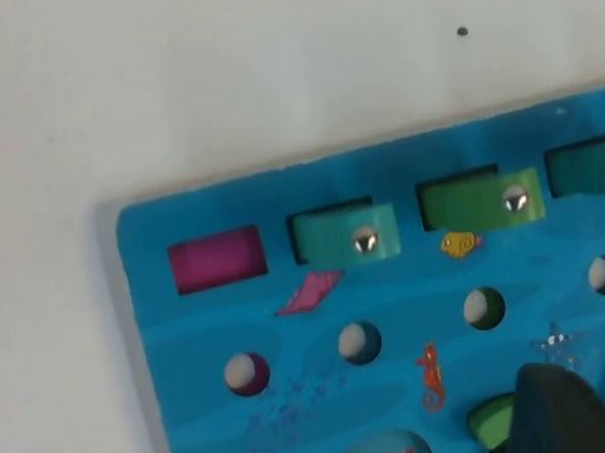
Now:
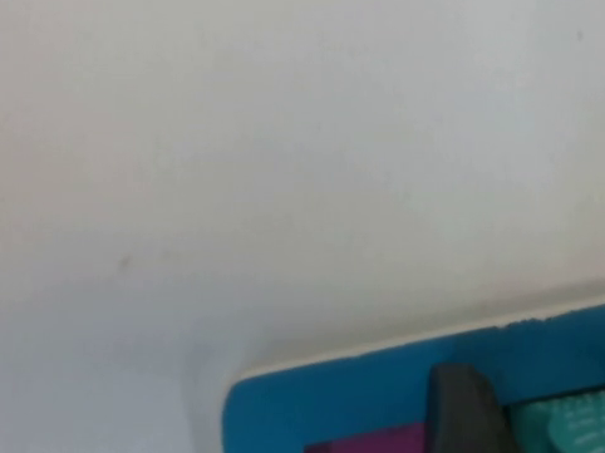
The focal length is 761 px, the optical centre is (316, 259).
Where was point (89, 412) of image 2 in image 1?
[38, 251]
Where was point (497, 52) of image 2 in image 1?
[281, 19]
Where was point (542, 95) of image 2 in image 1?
[311, 45]
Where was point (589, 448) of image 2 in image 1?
[322, 226]
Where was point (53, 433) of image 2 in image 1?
[15, 266]
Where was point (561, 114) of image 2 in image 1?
[323, 56]
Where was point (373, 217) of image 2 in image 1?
[212, 123]
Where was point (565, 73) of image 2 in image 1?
[323, 31]
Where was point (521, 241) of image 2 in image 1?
[305, 135]
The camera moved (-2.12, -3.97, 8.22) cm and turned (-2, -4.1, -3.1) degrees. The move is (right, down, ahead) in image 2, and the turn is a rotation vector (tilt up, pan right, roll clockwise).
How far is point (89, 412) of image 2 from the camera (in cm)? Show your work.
Same point in image 1: (38, 251)
Lens distortion: small
Corrected for the turn = (38, 251) rotated by (2, 4.1, 3.1) degrees = (99, 212)
Parallax in y = 212 - 412 = -200 px
Pixels from centre = 212 - 259 = -47 px
Depth = (focal length · move down - pixels from centre · move ahead) / parallax = (761 · (-3.97) - (-47) · 8.22) / (-200) = (-3021.17 - (-386.34)) / (-200) = -2634.83 / (-200) = 13.2 cm
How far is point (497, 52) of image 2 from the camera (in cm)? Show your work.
Same point in image 1: (281, 19)
Lens distortion: small
Corrected for the turn = (281, 19) rotated by (2, 4.1, 3.1) degrees = (349, -11)
Parallax in x = 349 - 497 = -148 px
Pixels from centre = 349 - 316 = 33 px
Depth = (focal length · move right - pixels from centre · move ahead) / parallax = (761 · (-2.12) - 33 · 8.22) / (-148) = (-1613.32 - 271.26) / (-148) = -1884.58 / (-148) = 12.7 cm
